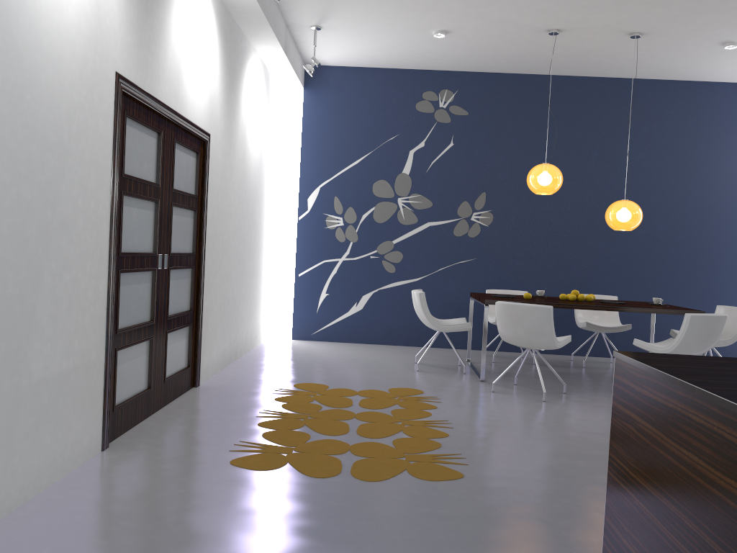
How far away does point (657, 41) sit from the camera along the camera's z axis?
6.60 m

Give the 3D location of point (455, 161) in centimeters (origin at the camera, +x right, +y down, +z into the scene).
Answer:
(110, -145, 805)

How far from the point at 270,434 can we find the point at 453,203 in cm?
482

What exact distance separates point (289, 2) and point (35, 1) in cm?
378

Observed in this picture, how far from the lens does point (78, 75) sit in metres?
3.03

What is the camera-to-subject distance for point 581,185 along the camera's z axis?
800 centimetres

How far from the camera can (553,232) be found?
8.04 meters

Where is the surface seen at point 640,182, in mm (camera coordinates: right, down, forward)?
(3401, -1172, 7968)

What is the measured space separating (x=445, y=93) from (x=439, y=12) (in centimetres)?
193

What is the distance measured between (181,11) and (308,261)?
4.15 meters

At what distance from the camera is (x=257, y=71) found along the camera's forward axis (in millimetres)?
6770

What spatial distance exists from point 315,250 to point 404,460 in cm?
484

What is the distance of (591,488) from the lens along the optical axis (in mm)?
3314

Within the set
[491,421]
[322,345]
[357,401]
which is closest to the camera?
[491,421]

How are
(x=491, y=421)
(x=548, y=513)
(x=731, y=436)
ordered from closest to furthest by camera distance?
(x=731, y=436) < (x=548, y=513) < (x=491, y=421)

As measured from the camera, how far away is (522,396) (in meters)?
5.49

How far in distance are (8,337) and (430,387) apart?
12.4 ft

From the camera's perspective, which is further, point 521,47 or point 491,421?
point 521,47

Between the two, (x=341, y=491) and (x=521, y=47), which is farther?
(x=521, y=47)

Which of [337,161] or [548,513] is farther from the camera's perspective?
[337,161]

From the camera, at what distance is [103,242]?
133 inches

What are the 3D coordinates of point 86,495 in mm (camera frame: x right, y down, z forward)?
(-1275, 989, 2882)

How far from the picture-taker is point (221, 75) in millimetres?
5429
